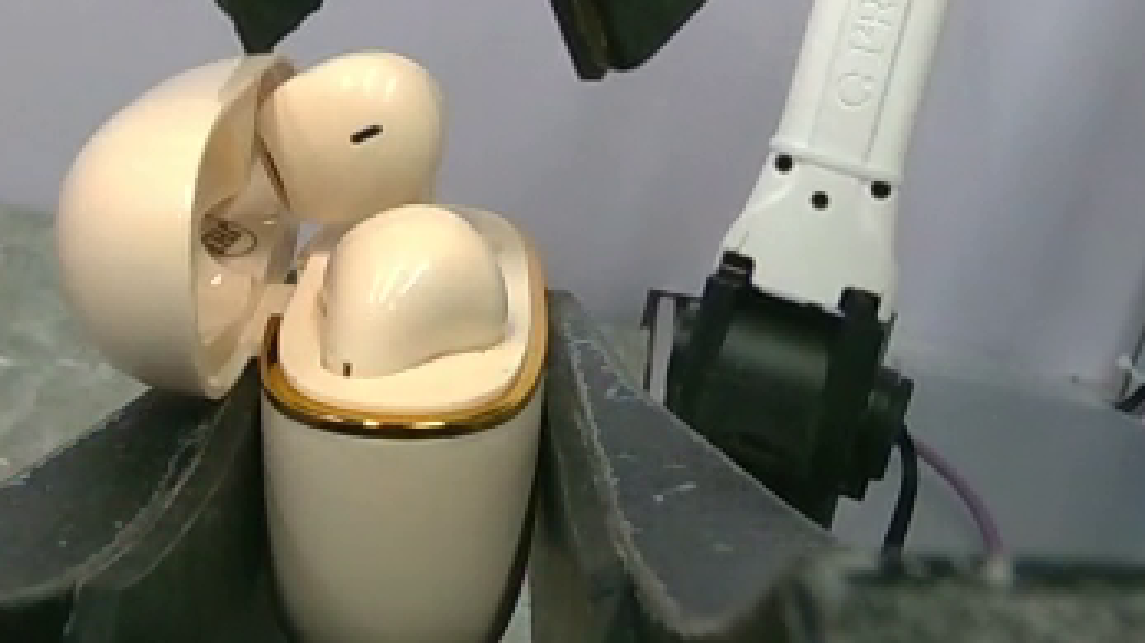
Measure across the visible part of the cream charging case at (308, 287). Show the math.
True span ≈ 5.0 cm
Edges: (171, 81), (514, 598)
Apparent span = √((514 − 171)² + (598 − 81)²) = 620 px
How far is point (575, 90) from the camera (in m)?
0.79
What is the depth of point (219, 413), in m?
0.10
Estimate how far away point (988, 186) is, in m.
0.77
